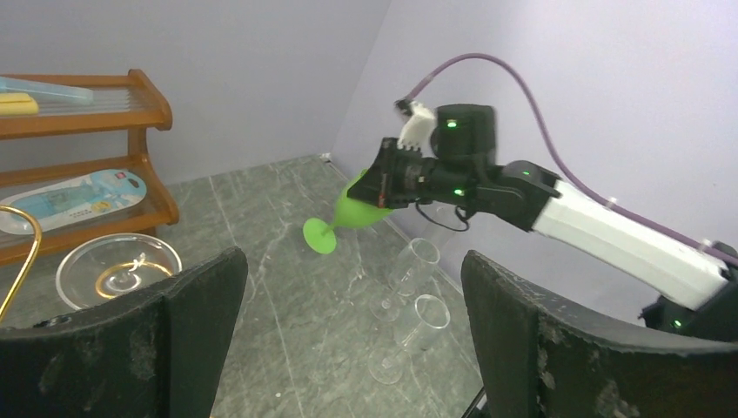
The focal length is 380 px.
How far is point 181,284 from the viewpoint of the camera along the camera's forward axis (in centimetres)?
10.2

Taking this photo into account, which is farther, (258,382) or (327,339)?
(327,339)

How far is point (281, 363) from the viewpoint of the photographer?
23.43 inches

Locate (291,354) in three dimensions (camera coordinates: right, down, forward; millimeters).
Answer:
(-124, 234, 612)

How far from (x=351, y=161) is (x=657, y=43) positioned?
2.328ft

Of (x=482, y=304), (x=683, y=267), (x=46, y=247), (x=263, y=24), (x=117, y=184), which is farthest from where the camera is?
(x=263, y=24)

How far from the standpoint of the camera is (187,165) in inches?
30.69

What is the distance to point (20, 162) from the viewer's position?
49.3cm

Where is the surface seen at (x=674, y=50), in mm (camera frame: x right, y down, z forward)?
(474, -248, 573)

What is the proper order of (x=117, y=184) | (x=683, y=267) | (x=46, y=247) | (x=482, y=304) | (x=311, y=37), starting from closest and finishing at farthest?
(x=482, y=304), (x=683, y=267), (x=46, y=247), (x=117, y=184), (x=311, y=37)

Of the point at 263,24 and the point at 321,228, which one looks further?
the point at 321,228

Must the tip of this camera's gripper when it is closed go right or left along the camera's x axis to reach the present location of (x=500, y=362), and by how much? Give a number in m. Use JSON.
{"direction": "right", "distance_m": 0.043}

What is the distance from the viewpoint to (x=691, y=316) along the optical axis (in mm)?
384

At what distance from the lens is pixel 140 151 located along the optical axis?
540 millimetres

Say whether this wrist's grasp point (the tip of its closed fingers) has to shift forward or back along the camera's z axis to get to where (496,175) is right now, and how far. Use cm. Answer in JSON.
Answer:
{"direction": "forward", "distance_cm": 28.9}

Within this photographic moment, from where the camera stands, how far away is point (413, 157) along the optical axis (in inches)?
20.05

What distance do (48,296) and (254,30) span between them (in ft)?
1.76

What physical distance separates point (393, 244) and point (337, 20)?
0.52 meters

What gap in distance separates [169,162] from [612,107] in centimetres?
82.6

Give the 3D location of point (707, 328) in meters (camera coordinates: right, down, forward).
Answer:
(0.339, 0.117, 0.371)

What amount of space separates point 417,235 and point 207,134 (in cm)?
54.7

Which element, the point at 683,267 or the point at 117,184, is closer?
the point at 683,267

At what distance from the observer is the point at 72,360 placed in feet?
0.20

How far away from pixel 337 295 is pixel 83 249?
524mm

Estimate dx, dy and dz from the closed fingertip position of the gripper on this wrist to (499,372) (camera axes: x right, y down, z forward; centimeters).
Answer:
(4.4, 2.8, -4.3)

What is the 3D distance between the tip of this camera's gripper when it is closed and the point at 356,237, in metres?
0.73

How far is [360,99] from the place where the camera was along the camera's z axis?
3.249 feet
